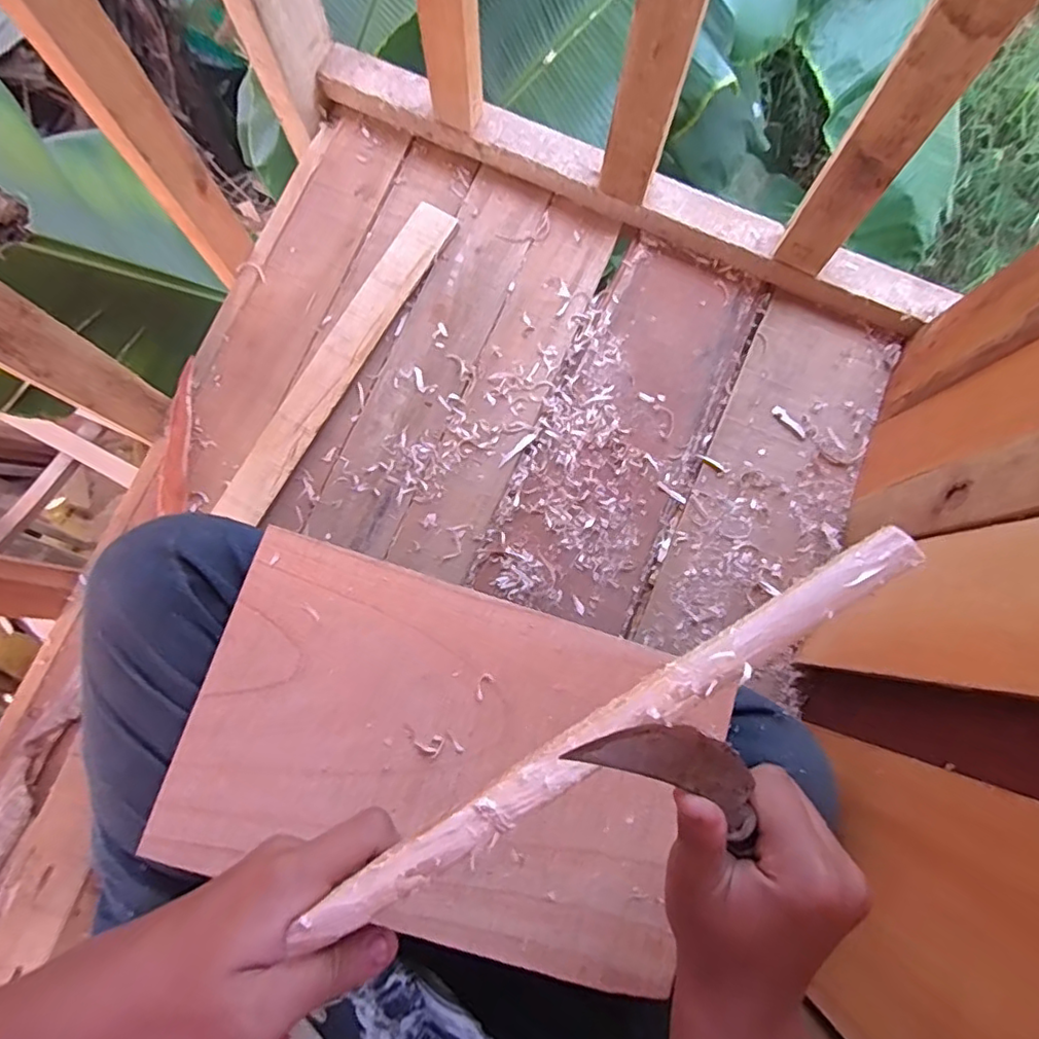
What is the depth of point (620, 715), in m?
0.210
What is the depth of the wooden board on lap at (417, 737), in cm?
38.6
